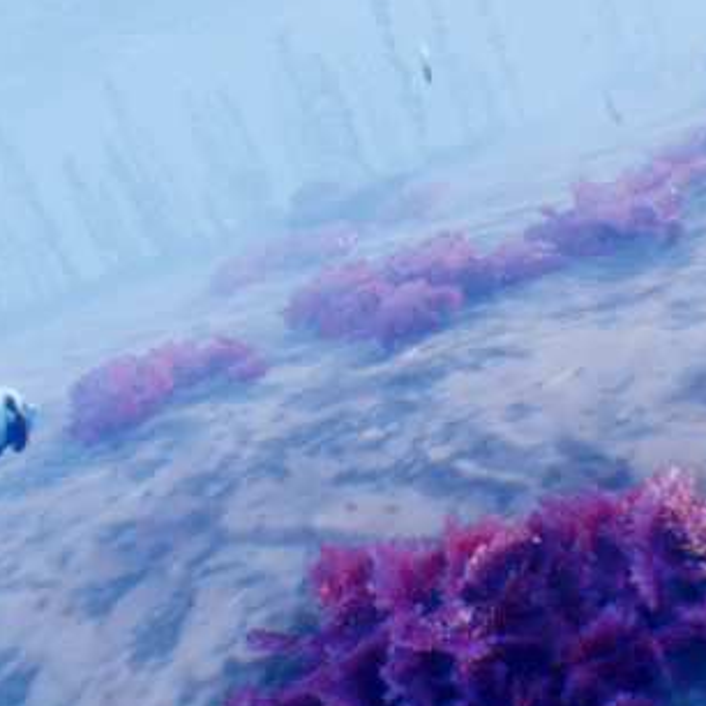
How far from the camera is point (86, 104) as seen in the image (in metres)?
63.7

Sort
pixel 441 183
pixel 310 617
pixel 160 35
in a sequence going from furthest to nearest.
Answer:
pixel 160 35 → pixel 441 183 → pixel 310 617

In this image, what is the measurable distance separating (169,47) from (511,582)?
5529cm

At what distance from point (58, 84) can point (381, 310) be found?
51.2 meters

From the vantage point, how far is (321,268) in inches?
447

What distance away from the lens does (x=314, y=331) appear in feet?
32.9

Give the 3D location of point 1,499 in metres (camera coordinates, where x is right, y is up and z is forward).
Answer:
(-3.80, -1.56, 8.79)

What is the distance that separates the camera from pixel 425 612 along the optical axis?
3824mm

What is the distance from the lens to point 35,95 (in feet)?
174

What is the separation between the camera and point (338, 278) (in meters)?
11.0

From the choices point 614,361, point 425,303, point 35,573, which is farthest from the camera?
point 425,303

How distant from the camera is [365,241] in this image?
1758 cm

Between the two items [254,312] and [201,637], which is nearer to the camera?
[201,637]

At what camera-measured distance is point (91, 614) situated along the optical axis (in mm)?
5564

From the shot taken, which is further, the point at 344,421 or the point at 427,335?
the point at 427,335

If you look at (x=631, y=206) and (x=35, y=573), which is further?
(x=631, y=206)

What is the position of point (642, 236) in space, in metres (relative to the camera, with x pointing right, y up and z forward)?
(3.61, 1.46, 8.70)

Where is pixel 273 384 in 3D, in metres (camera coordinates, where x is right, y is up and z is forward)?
(-0.88, -0.32, 8.88)

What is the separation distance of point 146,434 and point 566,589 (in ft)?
21.0

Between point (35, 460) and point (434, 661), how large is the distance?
7.51 meters

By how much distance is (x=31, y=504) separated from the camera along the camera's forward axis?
8194 mm

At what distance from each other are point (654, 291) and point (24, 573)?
603 cm

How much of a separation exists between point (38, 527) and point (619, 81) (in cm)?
3805
